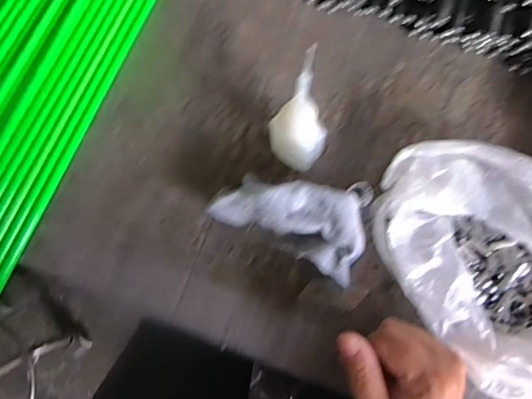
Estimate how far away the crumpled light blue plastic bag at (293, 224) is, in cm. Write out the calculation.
Endpoints: (208, 206), (350, 283)
Actual size ≈ 11.5 cm
Size in pixels = √((350 − 208)² + (283 − 206)²) = 162 px
Focal length ≈ 430 px
Depth = focal length × actual size ÷ size in pixels = 430 × 11.5 ÷ 162 = 30.5 cm
